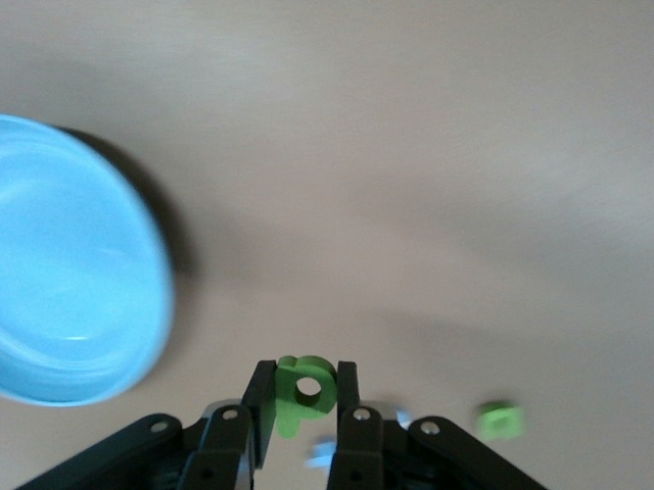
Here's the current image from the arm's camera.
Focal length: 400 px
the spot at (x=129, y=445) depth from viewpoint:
10cm
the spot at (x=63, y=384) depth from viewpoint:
29cm
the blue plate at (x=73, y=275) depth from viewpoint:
27cm
